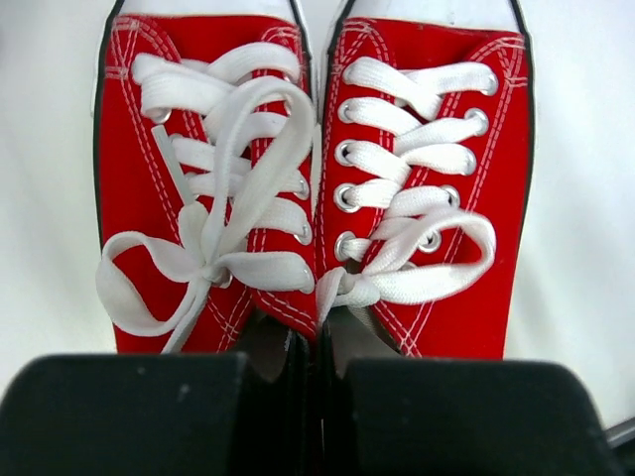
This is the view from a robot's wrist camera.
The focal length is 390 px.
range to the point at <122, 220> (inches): 4.5
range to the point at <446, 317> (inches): 4.7
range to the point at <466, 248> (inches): 4.6
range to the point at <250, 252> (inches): 3.8
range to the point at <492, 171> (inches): 4.8
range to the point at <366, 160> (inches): 4.5
